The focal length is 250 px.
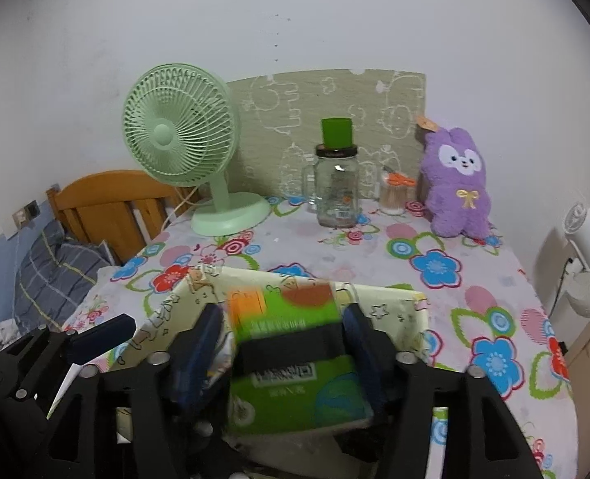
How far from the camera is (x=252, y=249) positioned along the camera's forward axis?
0.41 meters

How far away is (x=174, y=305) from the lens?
0.595 ft

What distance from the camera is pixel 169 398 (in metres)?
0.06

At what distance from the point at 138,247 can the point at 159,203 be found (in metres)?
0.24

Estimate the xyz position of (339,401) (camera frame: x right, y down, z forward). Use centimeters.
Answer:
(1.9, 6.4, 8.4)

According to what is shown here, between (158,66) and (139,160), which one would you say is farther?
(139,160)

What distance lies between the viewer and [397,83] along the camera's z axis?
1.308ft

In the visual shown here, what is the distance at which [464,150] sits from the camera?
371mm

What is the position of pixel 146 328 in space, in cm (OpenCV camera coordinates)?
(-10.9, 6.6, 15.4)

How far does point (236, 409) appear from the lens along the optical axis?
0.283ft

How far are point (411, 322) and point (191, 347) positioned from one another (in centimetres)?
14.6

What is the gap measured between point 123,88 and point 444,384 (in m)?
0.84

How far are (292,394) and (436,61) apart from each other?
566 mm

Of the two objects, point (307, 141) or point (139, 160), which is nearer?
point (139, 160)

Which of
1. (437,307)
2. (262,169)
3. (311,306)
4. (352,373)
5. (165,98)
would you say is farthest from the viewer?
(262,169)

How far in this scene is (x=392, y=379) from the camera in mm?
68

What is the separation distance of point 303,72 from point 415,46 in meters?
0.24

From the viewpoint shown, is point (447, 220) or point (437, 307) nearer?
point (437, 307)

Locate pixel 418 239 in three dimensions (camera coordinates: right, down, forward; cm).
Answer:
(20.9, -0.1, 39.0)

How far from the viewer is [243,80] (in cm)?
46.0

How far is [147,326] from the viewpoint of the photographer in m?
0.16

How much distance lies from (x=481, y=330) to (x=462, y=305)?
0.143 feet

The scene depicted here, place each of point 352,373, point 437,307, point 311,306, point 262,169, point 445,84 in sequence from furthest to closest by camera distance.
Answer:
point 262,169, point 445,84, point 437,307, point 311,306, point 352,373
